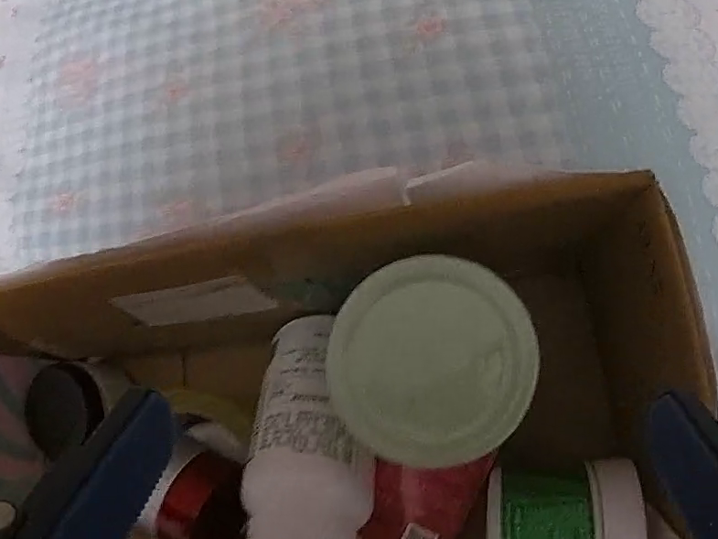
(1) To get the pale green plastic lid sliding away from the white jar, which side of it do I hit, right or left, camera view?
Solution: Left.
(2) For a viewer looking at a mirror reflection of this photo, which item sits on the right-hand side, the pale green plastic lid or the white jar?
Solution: The white jar.
